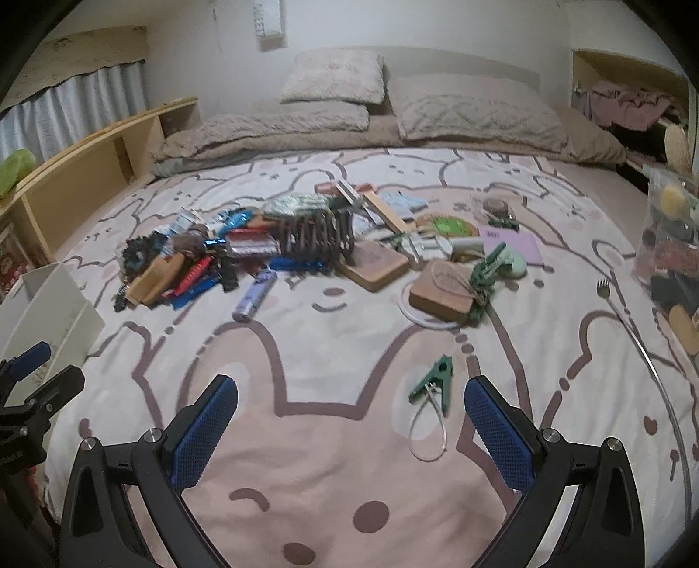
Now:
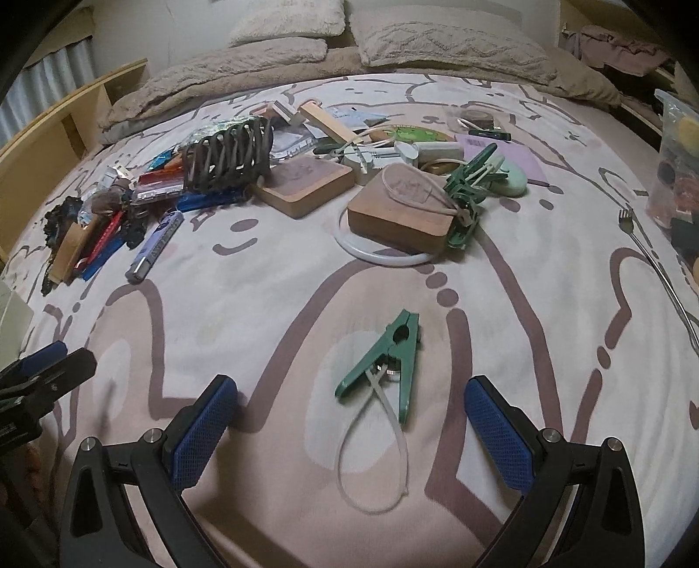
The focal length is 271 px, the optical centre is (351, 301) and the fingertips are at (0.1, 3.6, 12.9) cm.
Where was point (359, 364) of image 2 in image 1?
[421, 382]
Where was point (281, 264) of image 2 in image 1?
[367, 324]
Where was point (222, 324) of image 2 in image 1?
[329, 358]
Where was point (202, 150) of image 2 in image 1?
[296, 227]
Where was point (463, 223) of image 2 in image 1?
[479, 304]
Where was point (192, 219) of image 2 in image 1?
[285, 278]
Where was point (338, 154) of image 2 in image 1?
[396, 243]
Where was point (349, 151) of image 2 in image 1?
[405, 244]
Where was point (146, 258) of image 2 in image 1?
[252, 304]
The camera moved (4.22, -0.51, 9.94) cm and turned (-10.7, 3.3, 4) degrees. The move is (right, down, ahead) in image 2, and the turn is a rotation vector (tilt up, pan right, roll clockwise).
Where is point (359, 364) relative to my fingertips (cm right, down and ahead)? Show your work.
In image 1: (421, 382)
Lens distortion: too large to triangulate
Estimated depth ≈ 11.3 cm
Right of the camera = (x − centre x) × depth / focal length = (359 − 351) × 11.3 / 271 = 0.3 cm
Down from the camera = (y − centre y) × depth / focal length = (364 − 301) × 11.3 / 271 = 2.6 cm
Offset = (right, down, depth) − fingertips = (0.3, 2.6, 11.3) − (0.1, 3.6, 12.9) = (0.2, -1.0, -1.6) cm
Between the fingers? maybe
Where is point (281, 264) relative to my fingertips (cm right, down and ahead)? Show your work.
In image 1: (367, 324)
Lens distortion: small
Corrected for the turn = (367, 324) rotated by (10.7, -3.3, -4) degrees = (351, 273)
Shift in x = 351 − 281 = 70 px
Pixels from centre = 351 − 351 = 0 px
Depth = (focal length × move right − pixels from centre × move ahead) / shift = (271 × 4.22 − 0 × 9.94) / 70 = (1143.62 − 0) / 70 = 1143.62 / 70 = 16.3 cm
Right of the camera ≈ -4.4 cm
Down from the camera ≈ -2.3 cm
Offset = (right, down, depth) − fingertips = (-4.4, -2.3, 16.3) − (0.1, 3.6, 12.9) = (-4.5, -5.9, 3.4) cm
Between the fingers? no
